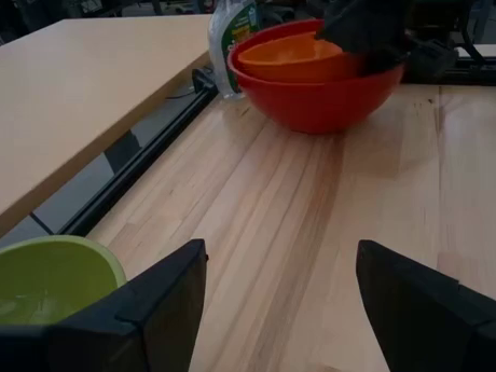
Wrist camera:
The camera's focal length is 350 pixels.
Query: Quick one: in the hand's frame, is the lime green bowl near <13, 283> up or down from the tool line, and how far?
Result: Down by 121 mm.
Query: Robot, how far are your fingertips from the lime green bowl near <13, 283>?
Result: Roughly 306 mm.
